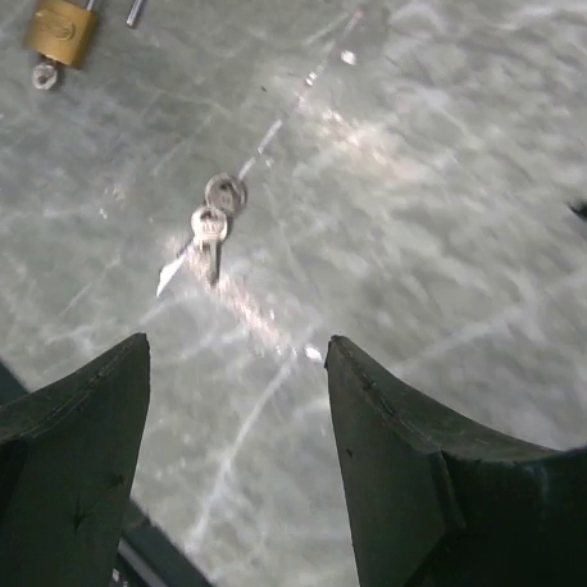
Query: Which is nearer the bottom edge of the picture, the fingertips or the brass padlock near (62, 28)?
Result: The fingertips.
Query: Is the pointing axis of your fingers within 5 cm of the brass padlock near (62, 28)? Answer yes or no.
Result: No.
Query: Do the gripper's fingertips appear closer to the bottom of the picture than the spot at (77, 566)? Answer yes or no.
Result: No.
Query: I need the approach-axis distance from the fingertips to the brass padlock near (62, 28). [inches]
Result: 7.9 in.
